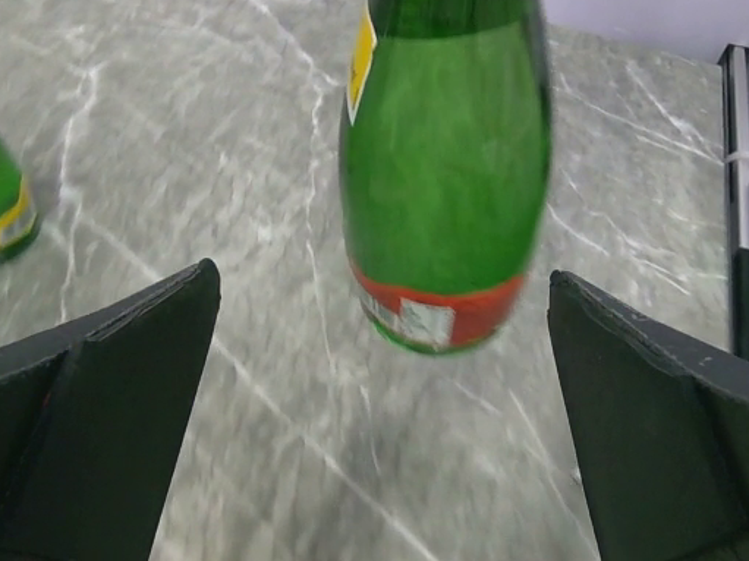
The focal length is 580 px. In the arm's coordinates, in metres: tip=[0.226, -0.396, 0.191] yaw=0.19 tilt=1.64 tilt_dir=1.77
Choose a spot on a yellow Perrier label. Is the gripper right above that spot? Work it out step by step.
Yellow Perrier label: at (16, 223)
Spot straight below the gripper: (371, 496)
Offset right in the image ≈ -0.217 m
Offset up in the image ≈ 0.133 m
Image right, in the arm's axes = (cos(yaw), sin(yaw)) = (cos(0.19), sin(0.19)) = (0.982, 0.189)
Image up, in the arm's axes = (-sin(yaw), cos(yaw)) = (-0.189, 0.982)
Move = offset right * image right + offset up * image up = -0.217 * (0.982, 0.189) + 0.133 * (-0.189, 0.982) = (-0.238, 0.090) m
Target = tip + move = (0.226, -0.396) + (-0.238, 0.090) = (-0.012, -0.306) m
Length of the move = sqrt((-0.238)^2 + 0.090^2) = 0.254 m
Lined up (within 0.02 m)? 0.254 >= 0.02, so no
